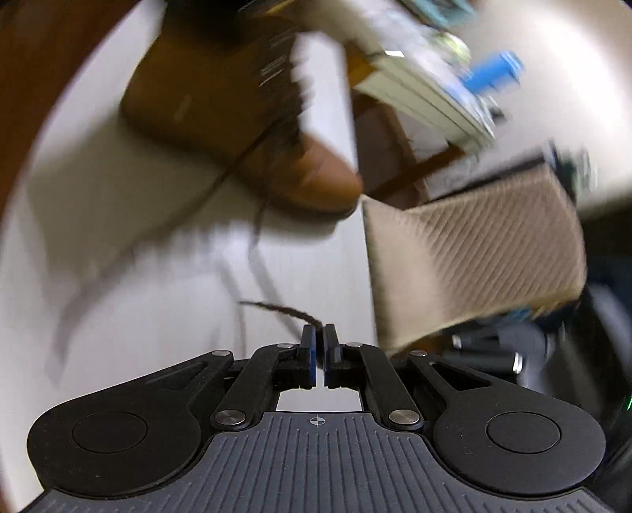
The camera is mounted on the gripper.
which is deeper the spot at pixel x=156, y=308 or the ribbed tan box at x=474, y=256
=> The ribbed tan box at x=474, y=256 lies farther out.
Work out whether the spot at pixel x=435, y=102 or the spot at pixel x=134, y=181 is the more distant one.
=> Looks like the spot at pixel x=435, y=102.
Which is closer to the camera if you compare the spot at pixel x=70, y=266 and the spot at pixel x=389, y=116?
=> The spot at pixel x=70, y=266 is closer.
